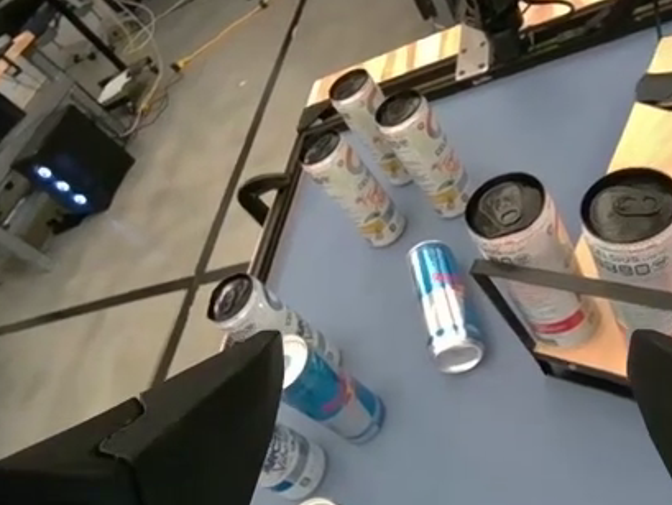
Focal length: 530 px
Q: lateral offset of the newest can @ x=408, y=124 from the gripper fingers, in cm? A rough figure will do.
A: 1 left
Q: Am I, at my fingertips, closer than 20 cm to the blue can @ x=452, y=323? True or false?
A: False
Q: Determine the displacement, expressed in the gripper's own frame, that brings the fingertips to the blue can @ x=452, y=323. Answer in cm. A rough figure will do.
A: 3 right, then 17 down, then 35 forward
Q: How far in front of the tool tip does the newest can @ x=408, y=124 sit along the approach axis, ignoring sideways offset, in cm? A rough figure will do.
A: 44
